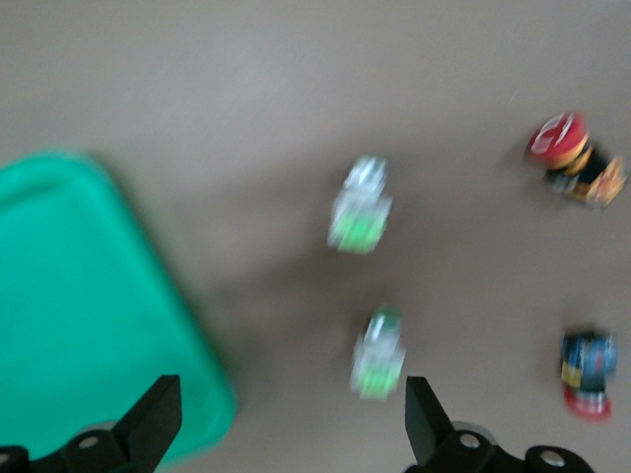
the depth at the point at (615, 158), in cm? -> about 32.6 centimeters
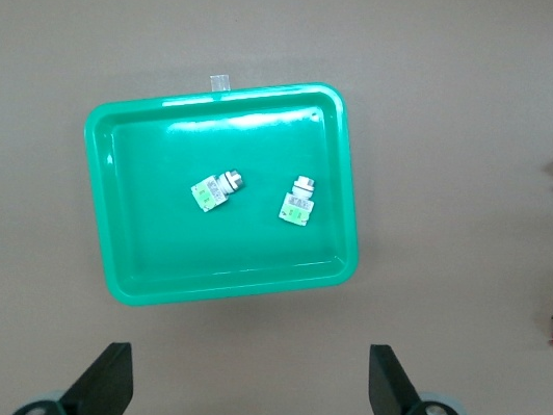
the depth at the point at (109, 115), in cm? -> about 50.2 centimeters
